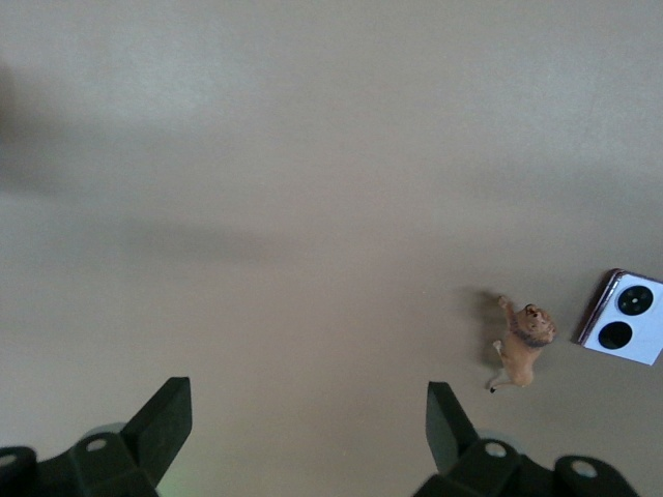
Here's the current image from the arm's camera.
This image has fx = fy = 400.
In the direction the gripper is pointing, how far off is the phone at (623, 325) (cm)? 22.3 cm
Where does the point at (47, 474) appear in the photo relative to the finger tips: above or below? below
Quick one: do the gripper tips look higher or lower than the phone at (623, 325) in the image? lower
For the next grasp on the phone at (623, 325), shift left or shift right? right
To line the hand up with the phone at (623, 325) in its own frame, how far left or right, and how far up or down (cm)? right by 29.2 cm / down by 2.8 cm
